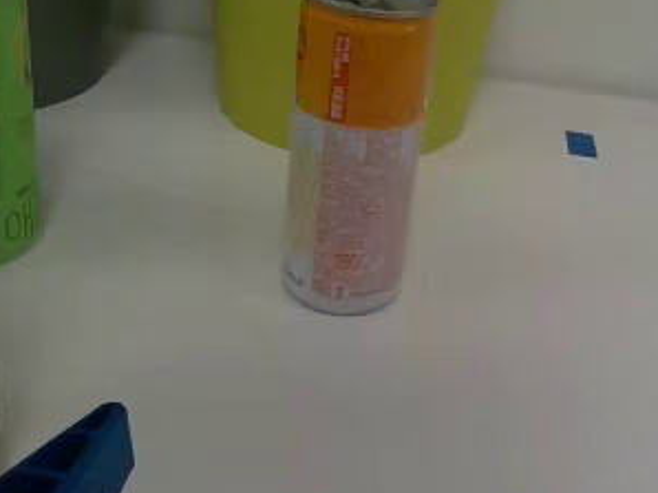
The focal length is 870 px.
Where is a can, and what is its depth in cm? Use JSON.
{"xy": [365, 65], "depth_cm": 31.4}
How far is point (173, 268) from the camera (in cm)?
37.9
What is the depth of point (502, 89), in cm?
64.1
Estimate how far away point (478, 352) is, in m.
0.36
